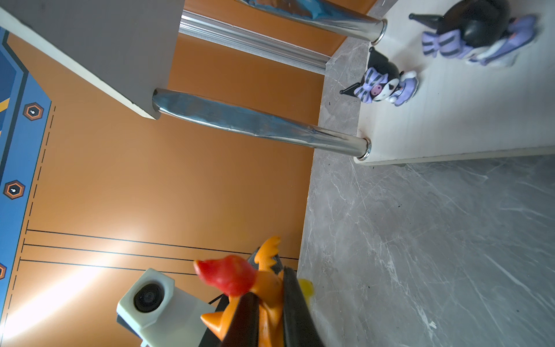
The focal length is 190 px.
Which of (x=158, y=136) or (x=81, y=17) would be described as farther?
(x=158, y=136)

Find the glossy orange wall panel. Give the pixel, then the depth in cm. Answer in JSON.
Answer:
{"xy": [72, 289], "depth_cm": 52.0}

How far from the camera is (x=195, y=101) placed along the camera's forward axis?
0.226 m

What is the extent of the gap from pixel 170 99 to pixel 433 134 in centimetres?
26.6

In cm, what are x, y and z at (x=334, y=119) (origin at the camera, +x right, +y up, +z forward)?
(16.7, 12.1, 51.7)

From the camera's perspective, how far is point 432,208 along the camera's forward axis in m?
0.228

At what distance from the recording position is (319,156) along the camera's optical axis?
57.0cm

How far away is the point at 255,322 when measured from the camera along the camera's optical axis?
64 millimetres

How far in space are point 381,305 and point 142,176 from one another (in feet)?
2.038

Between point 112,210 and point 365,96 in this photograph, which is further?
point 112,210

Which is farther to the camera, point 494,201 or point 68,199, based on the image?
point 68,199

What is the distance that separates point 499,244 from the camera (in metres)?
0.168

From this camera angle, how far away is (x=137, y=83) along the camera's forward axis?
0.178 metres

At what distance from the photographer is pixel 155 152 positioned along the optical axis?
57.2 centimetres

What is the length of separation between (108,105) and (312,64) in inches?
25.01

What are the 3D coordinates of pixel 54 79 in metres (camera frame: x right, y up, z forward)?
(-0.595, 0.227, 0.533)

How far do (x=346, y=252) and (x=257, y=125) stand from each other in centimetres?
28.8

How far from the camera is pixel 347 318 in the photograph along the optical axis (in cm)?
33.9
